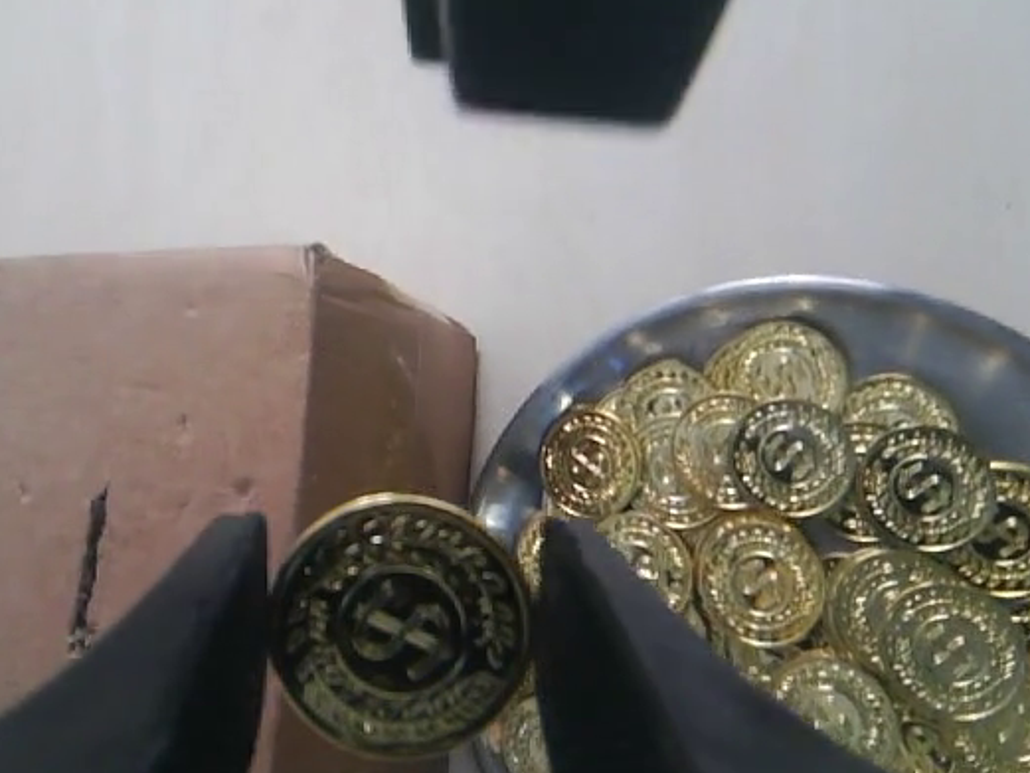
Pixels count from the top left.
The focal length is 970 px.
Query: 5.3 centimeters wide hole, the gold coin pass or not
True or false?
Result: true
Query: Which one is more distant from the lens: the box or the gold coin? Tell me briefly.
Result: The box, it's more distant.
